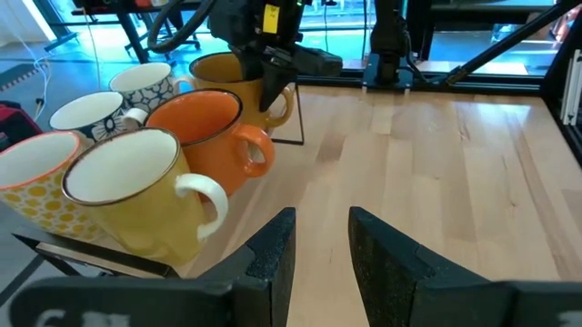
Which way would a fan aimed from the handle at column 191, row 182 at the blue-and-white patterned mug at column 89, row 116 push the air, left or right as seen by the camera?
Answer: Left
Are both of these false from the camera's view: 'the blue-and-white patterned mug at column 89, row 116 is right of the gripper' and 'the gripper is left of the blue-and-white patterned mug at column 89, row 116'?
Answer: Yes
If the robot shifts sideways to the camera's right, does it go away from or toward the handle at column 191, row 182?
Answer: Away from
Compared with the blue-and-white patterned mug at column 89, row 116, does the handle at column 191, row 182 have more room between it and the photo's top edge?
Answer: Yes
